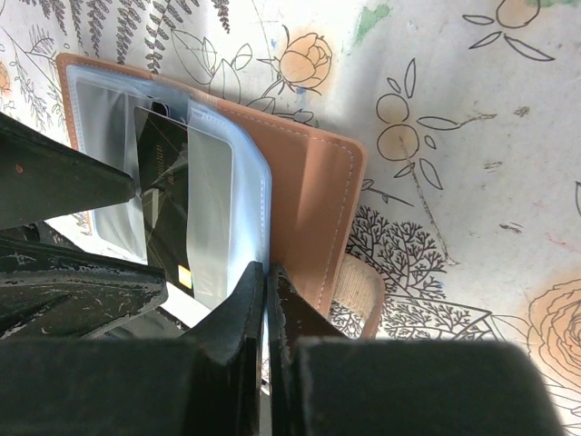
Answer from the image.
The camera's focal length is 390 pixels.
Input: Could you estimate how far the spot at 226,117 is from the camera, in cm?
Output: Maybe 14.2cm.
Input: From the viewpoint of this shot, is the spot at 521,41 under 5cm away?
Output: No.
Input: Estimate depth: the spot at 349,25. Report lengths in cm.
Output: Roughly 11.4cm.
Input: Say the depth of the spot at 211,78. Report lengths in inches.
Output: Close to 5.8in.
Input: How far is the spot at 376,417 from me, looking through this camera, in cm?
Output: Estimated at 3.0cm.
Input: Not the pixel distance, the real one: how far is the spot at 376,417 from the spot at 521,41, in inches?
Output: The distance is about 3.9in.
